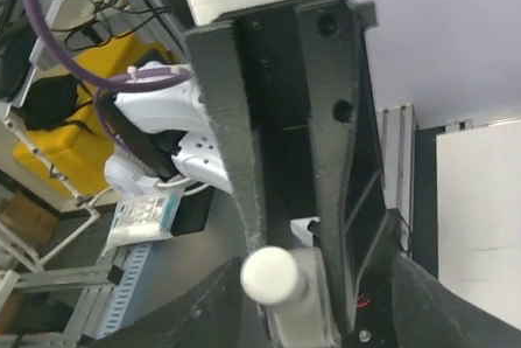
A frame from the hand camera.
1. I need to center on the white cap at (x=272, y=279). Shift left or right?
left
